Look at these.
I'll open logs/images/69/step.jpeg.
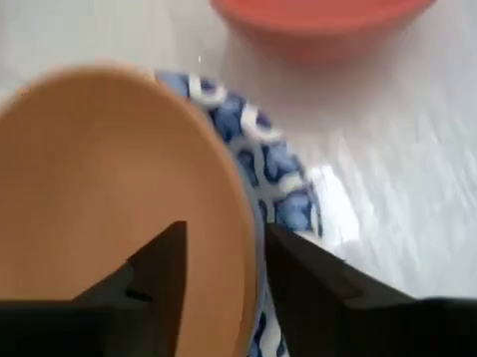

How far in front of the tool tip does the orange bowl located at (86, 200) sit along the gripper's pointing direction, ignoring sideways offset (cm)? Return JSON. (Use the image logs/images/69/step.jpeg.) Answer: {"answer_cm": 6.6}
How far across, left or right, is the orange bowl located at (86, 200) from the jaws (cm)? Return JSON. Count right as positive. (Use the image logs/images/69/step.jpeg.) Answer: {"right_cm": -7.0}
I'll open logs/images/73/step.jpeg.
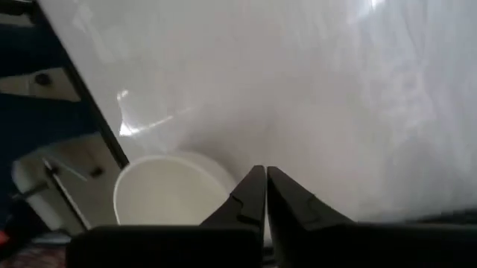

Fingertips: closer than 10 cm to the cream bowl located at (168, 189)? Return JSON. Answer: {"answer": false}
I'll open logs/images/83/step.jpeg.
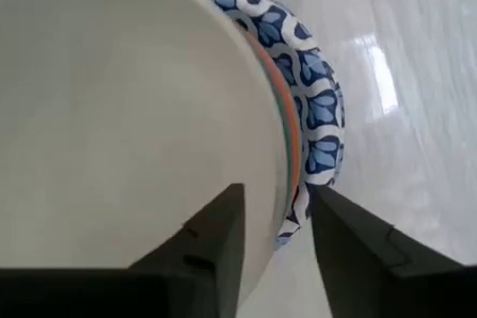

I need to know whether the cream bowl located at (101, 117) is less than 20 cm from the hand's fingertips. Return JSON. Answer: {"answer": true}
